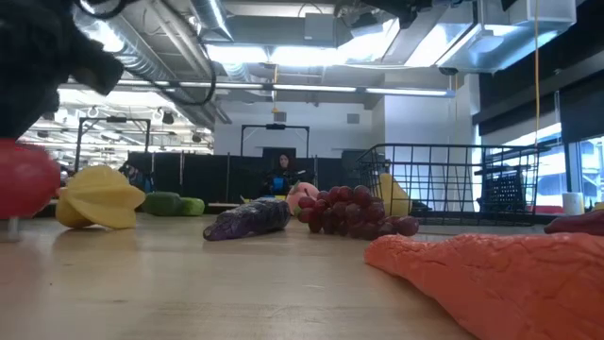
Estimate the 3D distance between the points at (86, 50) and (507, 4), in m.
0.543
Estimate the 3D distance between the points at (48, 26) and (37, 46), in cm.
6.7
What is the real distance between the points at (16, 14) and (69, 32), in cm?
3.5
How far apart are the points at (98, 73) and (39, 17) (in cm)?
9.9
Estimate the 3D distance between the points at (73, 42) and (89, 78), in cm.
4.7
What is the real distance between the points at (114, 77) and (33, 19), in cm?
10.6
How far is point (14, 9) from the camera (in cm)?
24.8
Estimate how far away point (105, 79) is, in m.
0.363
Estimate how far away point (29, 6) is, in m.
0.256
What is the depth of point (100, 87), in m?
0.378
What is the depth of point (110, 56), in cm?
35.5
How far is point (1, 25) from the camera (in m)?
0.303
